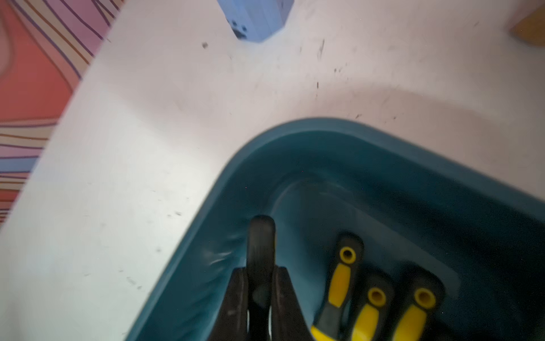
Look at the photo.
Query: Give me the range from the camera to the point at (x=341, y=253). Measure in mm.
Result: 114mm
Query: What's the z-distance of the point at (x=259, y=47) from the camera in mm?
Result: 172mm
Query: Which is the more faraway one, the point at (x=71, y=70) or the point at (x=187, y=208)?
Result: the point at (x=71, y=70)
Query: Say the depth of the point at (x=454, y=273). Measure in mm.
Result: 103mm
